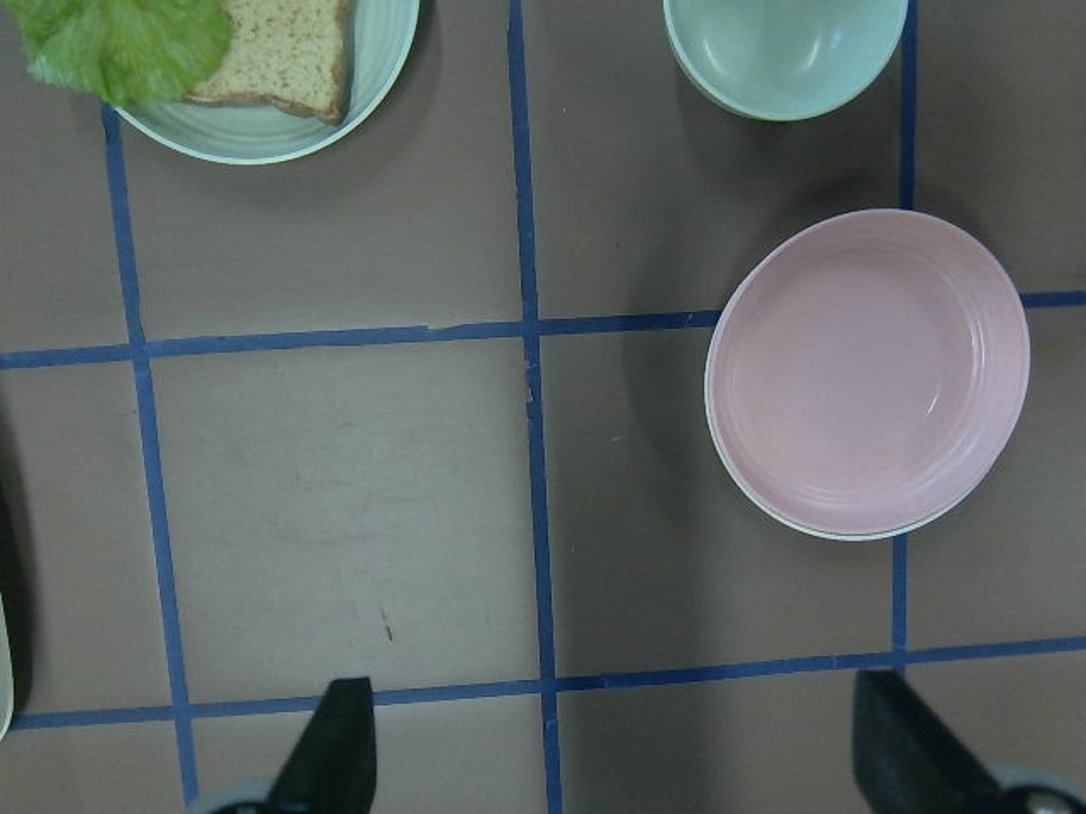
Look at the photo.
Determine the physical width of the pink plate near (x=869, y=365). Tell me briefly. 204 mm wide.
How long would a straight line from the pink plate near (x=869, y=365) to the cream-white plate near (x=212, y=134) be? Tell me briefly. 430 mm
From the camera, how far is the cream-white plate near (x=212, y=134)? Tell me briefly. Depth: 464 mm.
